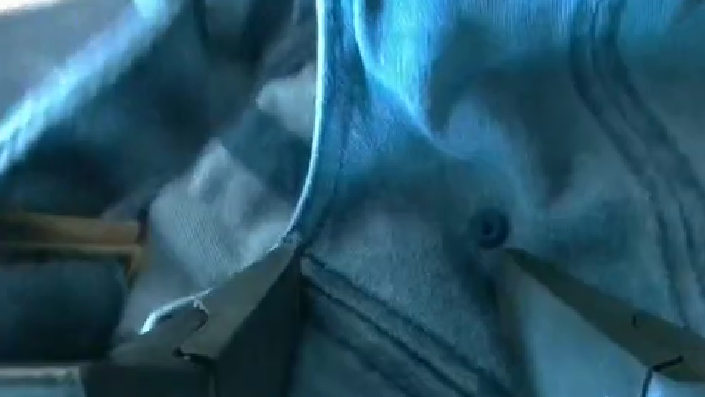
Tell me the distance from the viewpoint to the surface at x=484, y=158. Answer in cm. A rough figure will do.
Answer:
11 cm
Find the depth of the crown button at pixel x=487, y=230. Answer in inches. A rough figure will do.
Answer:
4 in
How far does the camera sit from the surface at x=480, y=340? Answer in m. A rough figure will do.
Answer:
0.10 m
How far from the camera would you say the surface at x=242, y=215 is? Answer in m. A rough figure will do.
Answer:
0.12 m
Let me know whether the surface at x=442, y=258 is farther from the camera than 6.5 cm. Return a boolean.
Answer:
True
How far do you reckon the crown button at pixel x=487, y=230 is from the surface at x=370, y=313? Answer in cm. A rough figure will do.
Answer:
3 cm
